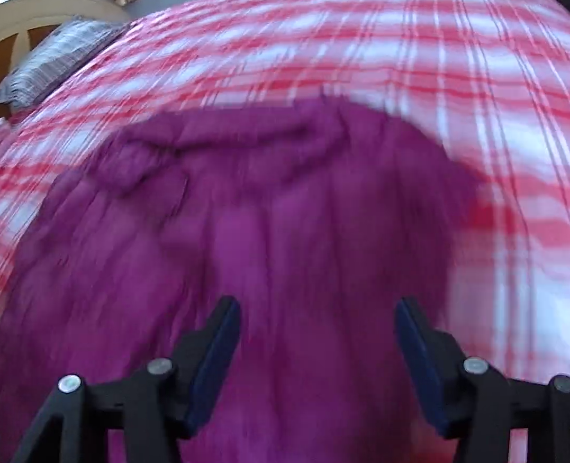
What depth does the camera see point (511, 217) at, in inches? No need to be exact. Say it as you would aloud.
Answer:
seven inches
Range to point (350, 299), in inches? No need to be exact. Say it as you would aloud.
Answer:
seven inches
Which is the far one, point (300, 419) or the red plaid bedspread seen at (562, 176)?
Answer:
the red plaid bedspread seen at (562, 176)
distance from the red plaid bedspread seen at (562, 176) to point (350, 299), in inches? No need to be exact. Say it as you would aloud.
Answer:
eight inches
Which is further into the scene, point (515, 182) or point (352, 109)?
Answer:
point (352, 109)
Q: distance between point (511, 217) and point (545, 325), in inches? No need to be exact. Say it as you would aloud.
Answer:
three inches
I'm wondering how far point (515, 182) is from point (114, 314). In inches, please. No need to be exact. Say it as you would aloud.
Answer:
thirteen inches
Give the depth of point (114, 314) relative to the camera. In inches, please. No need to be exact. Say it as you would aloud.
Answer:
eight inches
